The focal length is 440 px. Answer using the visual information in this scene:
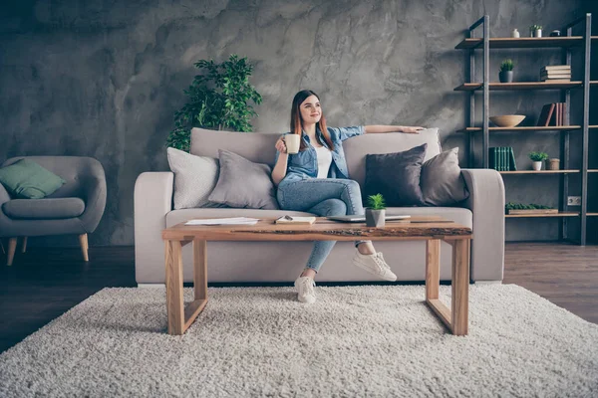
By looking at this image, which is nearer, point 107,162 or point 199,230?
point 199,230

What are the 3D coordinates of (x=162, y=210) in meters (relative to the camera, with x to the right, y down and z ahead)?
(-0.72, 0.06, 2.36)

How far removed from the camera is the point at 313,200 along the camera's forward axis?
2.33 m

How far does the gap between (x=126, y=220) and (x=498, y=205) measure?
3.22 meters

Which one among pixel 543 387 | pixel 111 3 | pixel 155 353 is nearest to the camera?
pixel 543 387

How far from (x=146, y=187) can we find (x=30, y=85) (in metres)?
2.56

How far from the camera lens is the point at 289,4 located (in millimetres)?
4141

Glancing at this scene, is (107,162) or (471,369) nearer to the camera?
(471,369)

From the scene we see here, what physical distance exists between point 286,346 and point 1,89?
3982mm

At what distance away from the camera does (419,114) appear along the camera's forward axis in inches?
164

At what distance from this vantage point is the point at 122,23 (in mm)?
4086

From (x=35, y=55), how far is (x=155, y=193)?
2.69m

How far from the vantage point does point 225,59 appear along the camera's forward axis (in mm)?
4152

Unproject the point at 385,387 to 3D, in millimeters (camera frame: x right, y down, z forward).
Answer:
(234, 513, 1204)

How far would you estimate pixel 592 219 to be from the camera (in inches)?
159

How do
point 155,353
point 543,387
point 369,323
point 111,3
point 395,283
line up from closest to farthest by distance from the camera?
point 543,387 → point 155,353 → point 369,323 → point 395,283 → point 111,3

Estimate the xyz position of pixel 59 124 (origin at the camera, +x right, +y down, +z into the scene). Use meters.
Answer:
(-2.21, -0.69, 4.09)

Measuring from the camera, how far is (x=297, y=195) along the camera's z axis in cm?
237

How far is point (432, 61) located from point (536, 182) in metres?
1.49

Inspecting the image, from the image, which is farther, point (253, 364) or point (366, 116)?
point (366, 116)

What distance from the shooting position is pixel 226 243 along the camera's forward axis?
2.34 m

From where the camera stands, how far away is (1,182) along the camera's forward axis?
323 cm

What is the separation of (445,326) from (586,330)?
0.50 m
